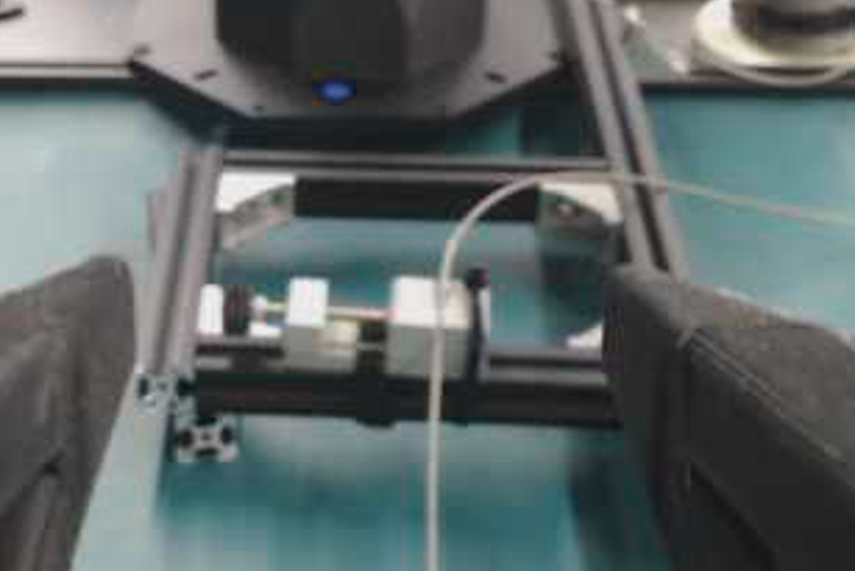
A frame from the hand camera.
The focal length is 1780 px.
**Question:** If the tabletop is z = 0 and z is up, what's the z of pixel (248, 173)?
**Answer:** roughly 3.0 cm

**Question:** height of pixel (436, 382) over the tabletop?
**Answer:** roughly 3.6 cm

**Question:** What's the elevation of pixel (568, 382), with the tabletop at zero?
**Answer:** roughly 3.0 cm

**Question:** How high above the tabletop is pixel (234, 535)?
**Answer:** roughly 0.0 cm

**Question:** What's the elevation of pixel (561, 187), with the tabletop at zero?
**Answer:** roughly 2.9 cm

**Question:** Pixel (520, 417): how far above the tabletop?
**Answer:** roughly 1.8 cm

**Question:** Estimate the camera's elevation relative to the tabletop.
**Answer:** roughly 37.9 cm

